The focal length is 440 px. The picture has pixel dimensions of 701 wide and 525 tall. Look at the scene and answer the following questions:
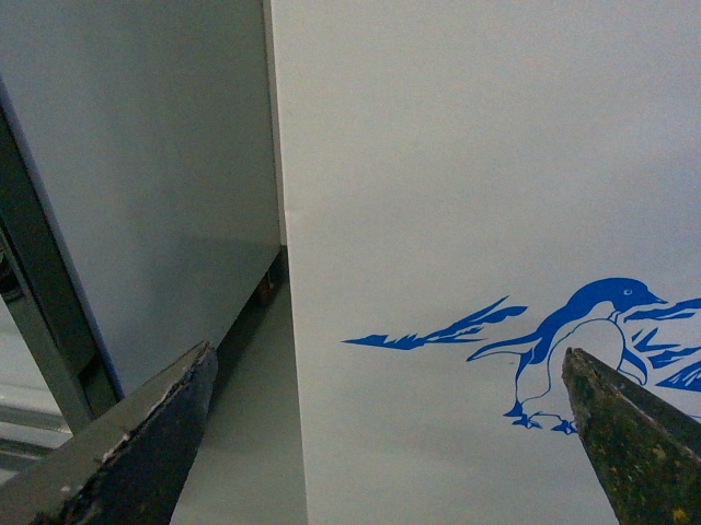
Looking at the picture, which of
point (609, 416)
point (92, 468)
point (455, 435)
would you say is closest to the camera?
point (92, 468)

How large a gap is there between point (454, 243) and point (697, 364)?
0.167 meters

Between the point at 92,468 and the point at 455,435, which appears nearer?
the point at 92,468

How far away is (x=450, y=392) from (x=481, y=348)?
4.6 centimetres

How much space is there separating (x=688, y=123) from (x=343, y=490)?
0.371 metres

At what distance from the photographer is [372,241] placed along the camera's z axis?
0.259 meters

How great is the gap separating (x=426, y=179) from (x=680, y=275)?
147 mm

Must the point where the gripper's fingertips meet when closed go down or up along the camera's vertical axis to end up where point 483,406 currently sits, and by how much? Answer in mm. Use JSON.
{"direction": "down", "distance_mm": 78}

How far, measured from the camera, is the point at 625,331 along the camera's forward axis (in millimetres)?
258

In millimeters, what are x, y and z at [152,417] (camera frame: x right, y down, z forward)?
(-33, 25, 73)

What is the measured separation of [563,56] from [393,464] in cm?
31.6

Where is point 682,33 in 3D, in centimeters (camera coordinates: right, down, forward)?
(13.9, -9.9, 18.2)

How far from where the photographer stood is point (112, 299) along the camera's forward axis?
0.460m

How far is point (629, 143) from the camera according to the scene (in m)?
0.206

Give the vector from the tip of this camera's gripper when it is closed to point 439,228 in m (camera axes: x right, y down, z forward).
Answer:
(0.041, -0.044, 0.144)

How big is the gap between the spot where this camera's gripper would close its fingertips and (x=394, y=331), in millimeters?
193

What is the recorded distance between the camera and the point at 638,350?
264 mm

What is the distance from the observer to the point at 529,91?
0.202 meters

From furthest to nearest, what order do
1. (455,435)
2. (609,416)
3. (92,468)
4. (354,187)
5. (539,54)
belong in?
(455,435) > (354,187) > (539,54) > (609,416) > (92,468)

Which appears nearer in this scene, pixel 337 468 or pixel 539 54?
pixel 539 54

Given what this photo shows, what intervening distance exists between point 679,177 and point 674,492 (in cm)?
19.3

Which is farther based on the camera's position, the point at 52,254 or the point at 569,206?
the point at 52,254

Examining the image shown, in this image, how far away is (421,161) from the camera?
228mm

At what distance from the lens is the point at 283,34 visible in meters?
0.207

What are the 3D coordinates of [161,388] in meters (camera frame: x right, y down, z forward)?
(-0.035, 0.022, 0.080)

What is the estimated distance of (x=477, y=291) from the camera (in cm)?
26.3

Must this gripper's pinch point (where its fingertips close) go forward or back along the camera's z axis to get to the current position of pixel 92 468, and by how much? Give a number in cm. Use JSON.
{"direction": "back", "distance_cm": 4.0}
